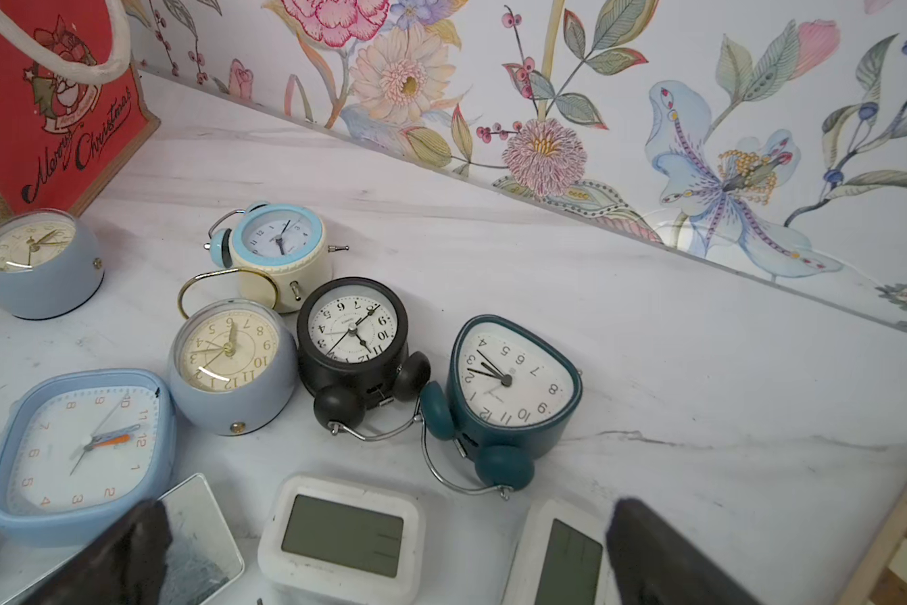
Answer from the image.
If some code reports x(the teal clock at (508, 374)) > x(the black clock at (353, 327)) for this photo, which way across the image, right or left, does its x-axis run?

Right

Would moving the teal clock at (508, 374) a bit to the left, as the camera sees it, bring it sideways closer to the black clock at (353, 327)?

Yes

